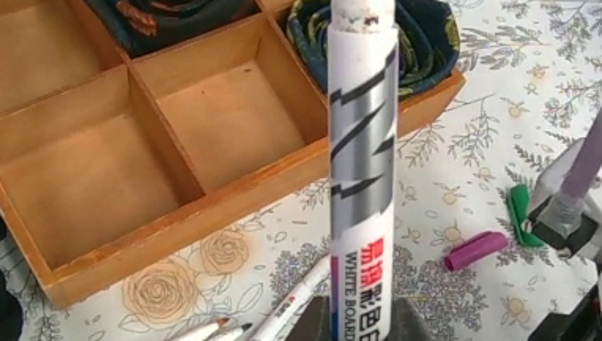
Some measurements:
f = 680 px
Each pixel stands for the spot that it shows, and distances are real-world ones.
Measured point to point, pixel (437, 266) and pixel (492, 288) are 3.8 centimetres apart.
The distance from pixel (473, 231) to pixel (182, 273) is 18.2 centimetres.
The distance between the camera and pixel (182, 273) comes out to 38.1 centimetres.
